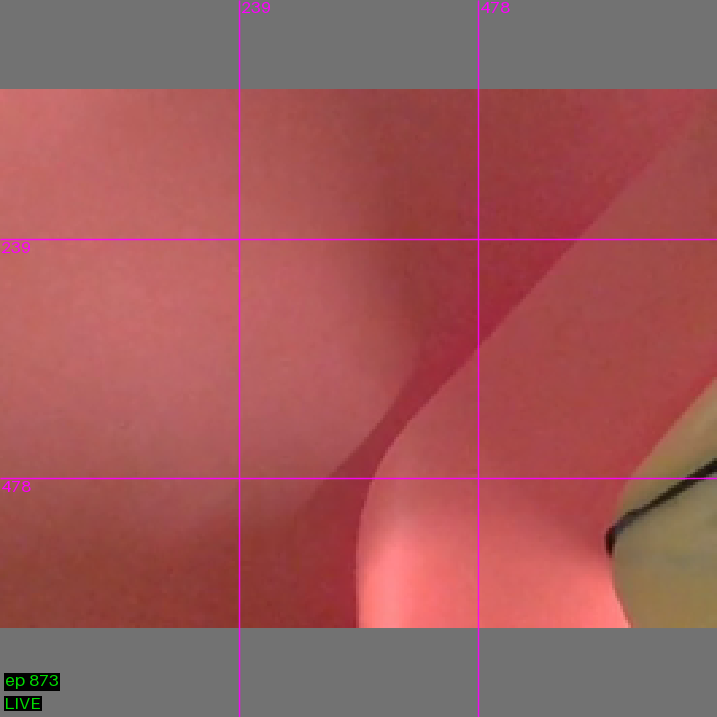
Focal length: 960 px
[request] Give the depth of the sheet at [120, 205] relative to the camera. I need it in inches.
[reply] 3.2 inches
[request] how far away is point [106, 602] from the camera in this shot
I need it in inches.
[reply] 3.3 inches
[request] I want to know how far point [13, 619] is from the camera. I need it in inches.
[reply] 3.2 inches
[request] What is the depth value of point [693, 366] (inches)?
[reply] 4.1 inches
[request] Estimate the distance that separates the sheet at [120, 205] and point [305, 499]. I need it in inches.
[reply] 1.2 inches
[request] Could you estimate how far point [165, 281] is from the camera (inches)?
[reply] 3.3 inches
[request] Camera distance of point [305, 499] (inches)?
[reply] 3.5 inches
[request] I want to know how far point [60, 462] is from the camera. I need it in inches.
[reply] 3.2 inches
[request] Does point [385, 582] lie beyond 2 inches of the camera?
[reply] yes
